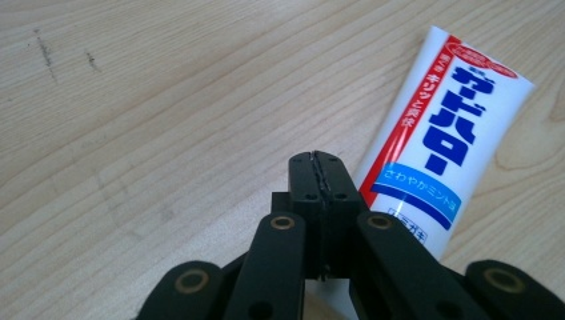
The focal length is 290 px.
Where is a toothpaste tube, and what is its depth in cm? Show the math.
Location: (464, 95)
Edges: (388, 116), (483, 168)
Span in pixels = √((483 - 388)² + (168 - 116)²) = 108 px
Physical span ≈ 4.8 cm
Depth = focal length × physical span / span in pixels = 290 × 4.8 / 108 = 12.9 cm
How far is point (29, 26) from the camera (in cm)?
16.8
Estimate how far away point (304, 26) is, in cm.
16.9
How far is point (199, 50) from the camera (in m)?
0.163
